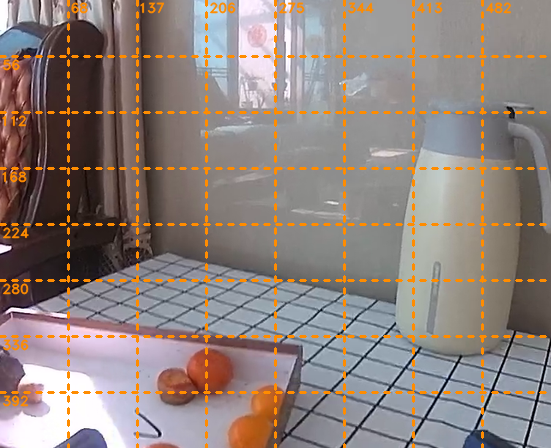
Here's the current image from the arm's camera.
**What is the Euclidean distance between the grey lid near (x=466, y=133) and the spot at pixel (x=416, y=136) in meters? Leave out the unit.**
0.161

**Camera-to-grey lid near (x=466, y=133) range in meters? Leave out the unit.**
0.518

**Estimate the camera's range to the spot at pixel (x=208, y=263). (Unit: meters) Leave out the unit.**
0.903

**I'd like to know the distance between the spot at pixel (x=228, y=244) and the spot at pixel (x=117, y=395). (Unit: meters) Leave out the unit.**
0.422

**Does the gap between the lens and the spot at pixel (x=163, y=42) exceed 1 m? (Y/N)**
N

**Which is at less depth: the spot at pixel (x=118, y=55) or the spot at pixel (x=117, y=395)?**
spot at pixel (x=117, y=395)

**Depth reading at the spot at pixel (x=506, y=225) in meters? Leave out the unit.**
0.530

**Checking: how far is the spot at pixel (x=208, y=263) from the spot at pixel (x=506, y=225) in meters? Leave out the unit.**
0.515

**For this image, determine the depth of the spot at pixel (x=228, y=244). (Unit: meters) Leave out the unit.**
0.872

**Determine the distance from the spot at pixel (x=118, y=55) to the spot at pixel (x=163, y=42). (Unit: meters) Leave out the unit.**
0.076

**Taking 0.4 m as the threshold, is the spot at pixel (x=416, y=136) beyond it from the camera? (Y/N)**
Y

